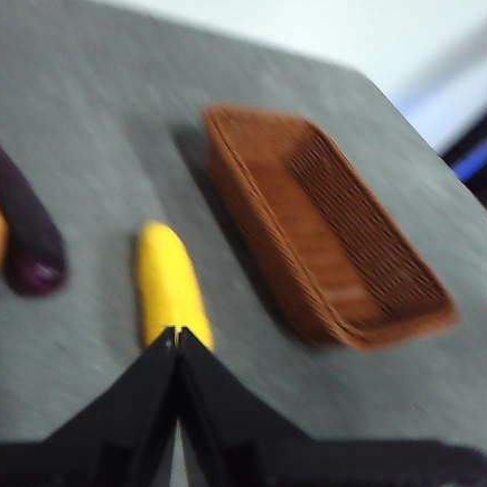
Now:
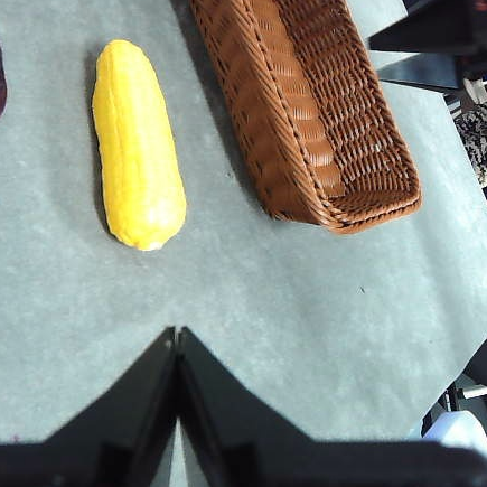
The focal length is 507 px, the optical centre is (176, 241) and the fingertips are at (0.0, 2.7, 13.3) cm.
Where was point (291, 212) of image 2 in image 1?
[318, 337]
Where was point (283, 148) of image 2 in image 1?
[298, 285]
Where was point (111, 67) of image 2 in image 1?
[146, 243]
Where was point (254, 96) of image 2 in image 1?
[271, 250]
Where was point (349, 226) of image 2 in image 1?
[371, 342]
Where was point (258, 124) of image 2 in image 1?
[278, 271]
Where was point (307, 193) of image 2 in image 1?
[322, 317]
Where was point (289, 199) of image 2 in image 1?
[313, 326]
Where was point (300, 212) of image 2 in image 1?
[323, 335]
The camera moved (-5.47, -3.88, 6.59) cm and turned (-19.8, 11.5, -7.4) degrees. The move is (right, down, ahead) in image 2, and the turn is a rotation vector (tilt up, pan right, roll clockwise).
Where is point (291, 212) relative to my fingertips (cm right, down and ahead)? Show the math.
Match in image 1: (318, 337)
Lens distortion: small
Without the rotation = (318, 337) rotated by (19.8, -11.5, 7.4) degrees = (210, 170)
Parallax in x = 210 − 291 = -81 px
Pixels from centre = 210 − 176 = 34 px
Depth = (focal length × move right − pixels from centre × move ahead) / parallax = (507 × (-5.47) − 34 × 6.59) / (-81) = (-2773.29 − 224.06) / (-81) = -2997.35 / (-81) = 37.0 cm
Right of the camera = (x − centre x) × depth / focal length = (291 − 176) × 37.0 / 507 = 8.4 cm
Down from the camera = (y − centre y) × depth / focal length = (212 − 241) × 37.0 / 507 = -2.1 cm
From the fingertips = (right, down, depth) − fingertips = (8.4, -2.1, 37.0) − (0.0, 2.7, 13.3) = (8.4, -4.8, 23.7) cm
Between the fingers? no
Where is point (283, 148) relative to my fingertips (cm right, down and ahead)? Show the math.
Match in image 1: (298, 285)
Lens distortion: small
Without the rotation = (298, 285) rotated by (19.8, -11.5, 7.4) degrees = (200, 117)
Parallax in x = 200 − 283 = -83 px
Pixels from centre = 200 − 176 = 24 px
Depth = (focal length × move right − pixels from centre × move ahead) / parallax = (507 × (-5.47) − 24 × 6.59) / (-83) = (-2773.29 − 158.16) / (-83) = -2931.45 / (-83) = 35.3 cm
Right of the camera = (x − centre x) × depth / focal length = (283 − 176) × 35.3 / 507 = 7.4 cm
Down from the camera = (y − centre y) × depth / focal length = (148 − 241) × 35.3 / 507 = -6.5 cm
From the fingertips = (right, down, depth) − fingertips = (7.4, -6.5, 35.3) − (0.0, 2.7, 13.3) = (7.4, -9.2, 22.0) cm
Between the fingers? no
